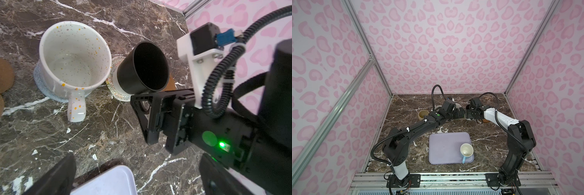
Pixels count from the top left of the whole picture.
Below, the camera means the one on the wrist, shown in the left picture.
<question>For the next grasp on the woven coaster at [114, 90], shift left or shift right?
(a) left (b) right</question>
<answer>a</answer>
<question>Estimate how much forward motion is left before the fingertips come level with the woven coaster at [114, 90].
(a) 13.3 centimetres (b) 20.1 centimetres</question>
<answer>b</answer>
